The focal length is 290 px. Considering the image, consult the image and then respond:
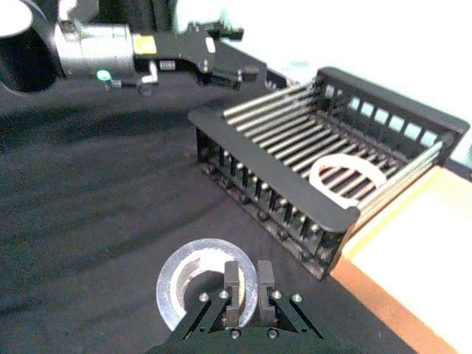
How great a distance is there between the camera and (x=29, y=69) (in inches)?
11.56

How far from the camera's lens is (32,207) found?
331 mm

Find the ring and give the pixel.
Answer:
(207,282)

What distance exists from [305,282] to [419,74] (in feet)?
1.22

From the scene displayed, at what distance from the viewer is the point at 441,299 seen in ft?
0.86

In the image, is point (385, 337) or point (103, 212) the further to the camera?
point (103, 212)

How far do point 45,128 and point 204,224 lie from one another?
0.32 metres

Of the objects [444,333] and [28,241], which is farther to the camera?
[28,241]

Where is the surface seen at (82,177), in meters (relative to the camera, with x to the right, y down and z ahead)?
(-0.198, -0.005, 0.370)

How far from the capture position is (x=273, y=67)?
1.886 feet

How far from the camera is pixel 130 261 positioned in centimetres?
28.4

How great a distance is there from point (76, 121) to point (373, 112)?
17.94 inches

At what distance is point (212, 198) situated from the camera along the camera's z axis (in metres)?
0.35

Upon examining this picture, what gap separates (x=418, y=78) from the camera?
439 mm

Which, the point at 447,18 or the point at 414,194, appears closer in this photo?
the point at 414,194

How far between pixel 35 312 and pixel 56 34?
0.27m

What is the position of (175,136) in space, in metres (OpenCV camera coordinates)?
(-0.095, -0.067, 0.440)

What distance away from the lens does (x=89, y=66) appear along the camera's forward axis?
12.44 inches
